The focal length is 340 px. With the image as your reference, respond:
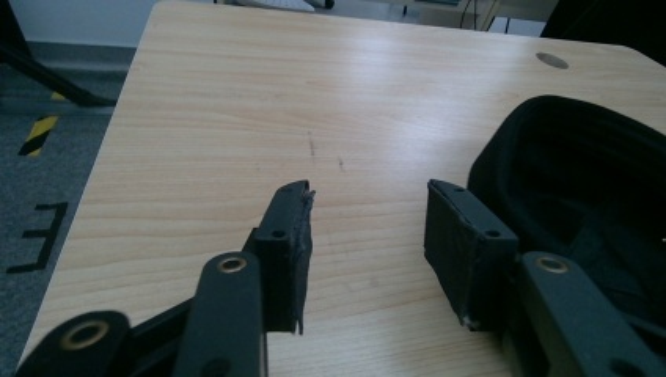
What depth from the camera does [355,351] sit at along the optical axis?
17.1cm

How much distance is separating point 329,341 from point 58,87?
1.249m

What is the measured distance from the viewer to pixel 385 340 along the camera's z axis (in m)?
0.177

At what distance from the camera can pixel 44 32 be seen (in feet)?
3.789

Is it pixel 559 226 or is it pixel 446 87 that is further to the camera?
pixel 446 87

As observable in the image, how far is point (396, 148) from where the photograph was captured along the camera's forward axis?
29.1 centimetres

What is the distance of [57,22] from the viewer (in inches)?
44.80

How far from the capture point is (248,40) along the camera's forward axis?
1.254 ft

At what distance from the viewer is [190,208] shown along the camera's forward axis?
0.213 m

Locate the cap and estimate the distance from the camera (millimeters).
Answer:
(581, 181), 250 millimeters

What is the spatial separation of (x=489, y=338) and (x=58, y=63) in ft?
5.049

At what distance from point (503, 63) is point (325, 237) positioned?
400 millimetres

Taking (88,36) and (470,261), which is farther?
(88,36)

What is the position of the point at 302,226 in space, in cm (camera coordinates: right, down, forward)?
(-0.8, 0.9, 8.3)

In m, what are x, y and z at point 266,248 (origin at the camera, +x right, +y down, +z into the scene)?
(-0.014, 0.013, 0.072)

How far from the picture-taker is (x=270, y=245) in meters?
0.072

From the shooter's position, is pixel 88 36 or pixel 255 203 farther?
pixel 88 36
